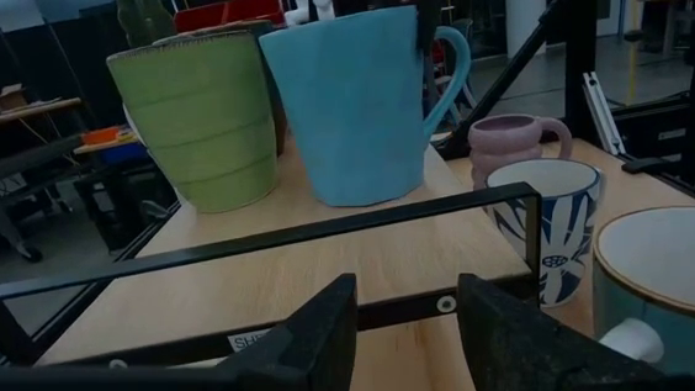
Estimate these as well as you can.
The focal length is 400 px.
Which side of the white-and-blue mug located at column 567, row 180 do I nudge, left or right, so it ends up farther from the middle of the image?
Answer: left
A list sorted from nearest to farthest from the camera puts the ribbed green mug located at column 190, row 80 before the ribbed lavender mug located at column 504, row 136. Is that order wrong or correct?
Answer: correct
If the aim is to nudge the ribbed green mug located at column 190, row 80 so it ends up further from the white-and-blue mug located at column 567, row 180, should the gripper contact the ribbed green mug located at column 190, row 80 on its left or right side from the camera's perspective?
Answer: right
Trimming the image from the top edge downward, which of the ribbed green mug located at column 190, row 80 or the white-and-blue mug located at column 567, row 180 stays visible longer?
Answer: the white-and-blue mug
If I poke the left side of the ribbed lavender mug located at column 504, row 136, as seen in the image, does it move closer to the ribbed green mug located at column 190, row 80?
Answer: no
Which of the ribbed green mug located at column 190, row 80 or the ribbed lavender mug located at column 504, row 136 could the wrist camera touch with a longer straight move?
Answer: the ribbed lavender mug
